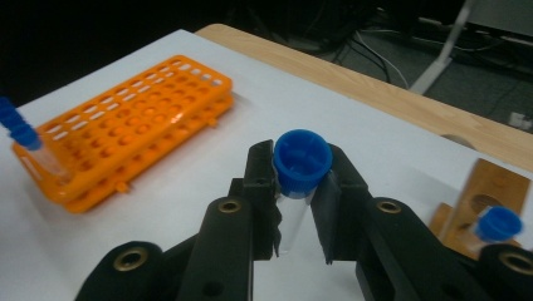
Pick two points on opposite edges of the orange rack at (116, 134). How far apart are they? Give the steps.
Actual size ≈ 23.8 cm
Edges: (36, 182), (230, 82)
Size in pixels = √((230 − 36)² + (182 − 82)²) = 218 px
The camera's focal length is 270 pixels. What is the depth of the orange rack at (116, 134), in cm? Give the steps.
Depth = focal length × actual size ÷ size in pixels = 270 × 23.8 ÷ 218 = 29.5 cm
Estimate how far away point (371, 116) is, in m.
0.377
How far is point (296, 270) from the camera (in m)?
0.249
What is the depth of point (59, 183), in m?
0.266
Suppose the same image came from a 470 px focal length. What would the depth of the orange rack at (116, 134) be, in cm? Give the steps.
Depth = focal length × actual size ÷ size in pixels = 470 × 23.8 ÷ 218 = 51.3 cm
